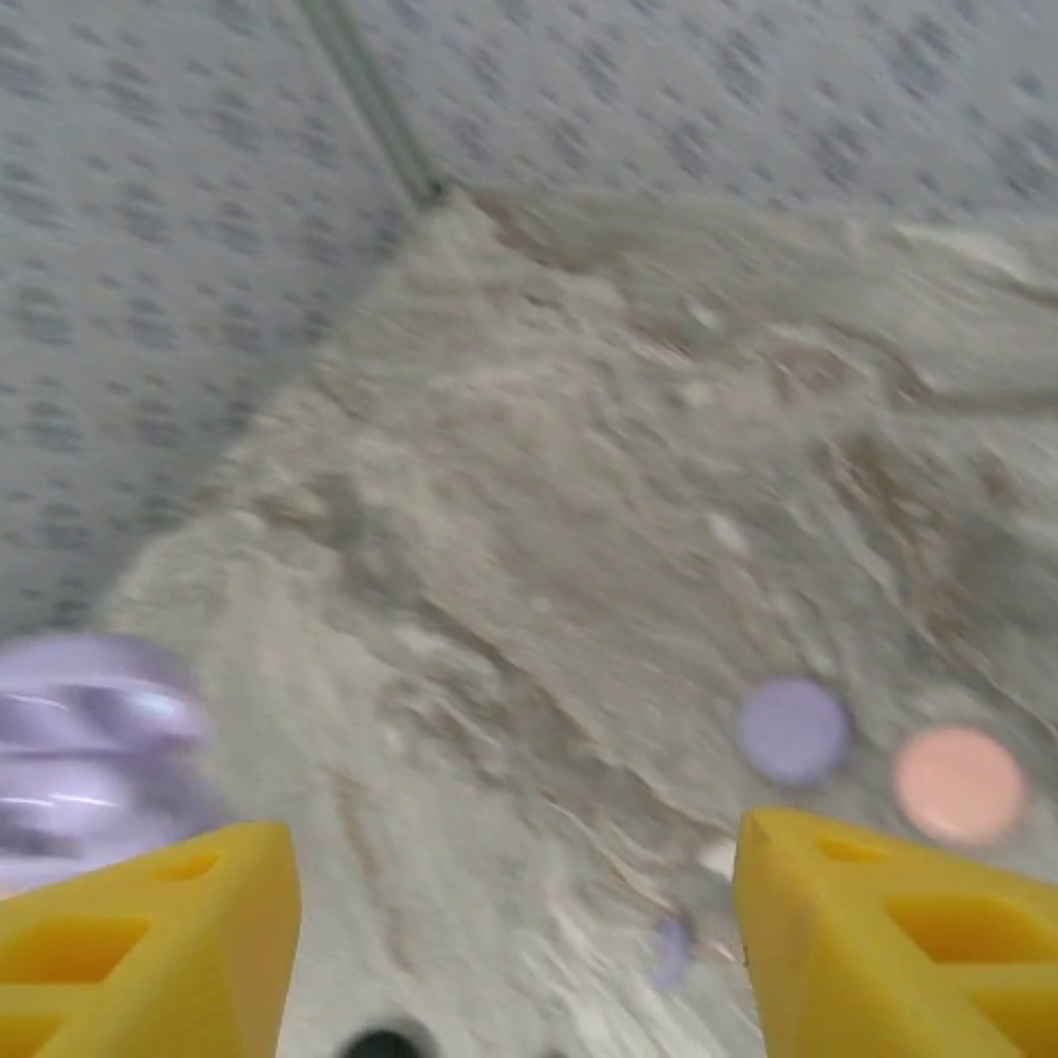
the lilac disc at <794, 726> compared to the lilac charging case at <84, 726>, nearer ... the lilac charging case
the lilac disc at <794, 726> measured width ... 4.8 cm
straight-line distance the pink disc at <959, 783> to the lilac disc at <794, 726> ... 7.0 cm
